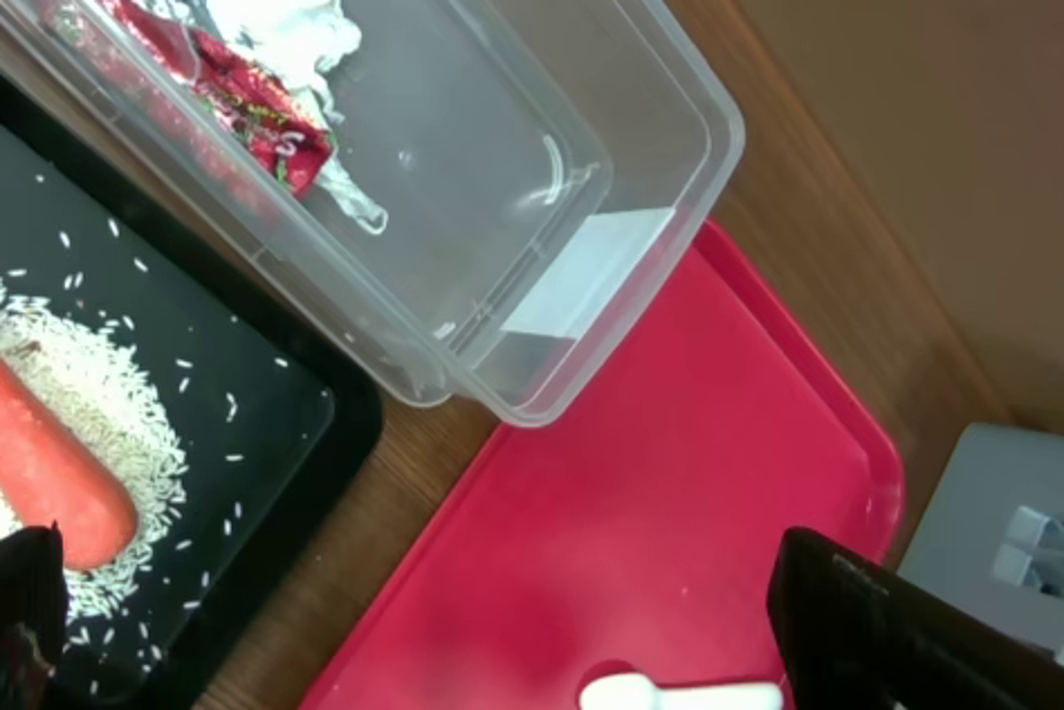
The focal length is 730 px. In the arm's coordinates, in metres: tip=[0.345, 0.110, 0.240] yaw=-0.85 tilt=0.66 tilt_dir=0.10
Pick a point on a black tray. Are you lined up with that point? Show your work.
Black tray: at (243, 387)
Spot straight below the gripper: (190, 416)
Error right in the picture ≈ 0.023 m
Error up in the picture ≈ 0.013 m
Picture right, in the arm's axes = (cos(yaw), sin(yaw)) = (cos(-0.85), sin(-0.85)) = (0.660, -0.751)
Picture up, in the arm's axes = (-sin(yaw), cos(yaw)) = (0.751, 0.660)
Move = error right × picture right + error up × picture up = 0.023 × (0.660, -0.751) + 0.013 × (0.751, 0.660) = (0.025, -0.009) m
Target = tip + move = (0.345, 0.110) + (0.025, -0.009) = (0.370, 0.101) m
Length of the move = √(0.025² + (-0.009)²) = 0.027 m
Lined up (within 0.02 m)? 0.027 ≥ 0.02, so no
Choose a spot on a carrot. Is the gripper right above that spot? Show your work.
Carrot: at (7, 430)
Spot straight below the gripper: (190, 416)
Error right in the picture ≈ -0.069 m
Error up in the picture ≈ -0.001 m
Picture right, in the arm's axes = (cos(yaw), sin(yaw)) = (cos(-0.85), sin(-0.85)) = (0.660, -0.751)
Picture up, in the arm's axes = (-sin(yaw), cos(yaw)) = (0.751, 0.660)
Move = error right × picture right + error up × picture up = -0.069 × (0.660, -0.751) + (-0.001) × (0.751, 0.660) = (-0.046, 0.051) m
Target = tip + move = (0.345, 0.110) + (-0.046, 0.051) = (0.299, 0.161) m
Length of the move = √((-0.046)² + 0.051²) = 0.069 m
Lined up (within 0.02 m)? 0.069 ≥ 0.02, so no
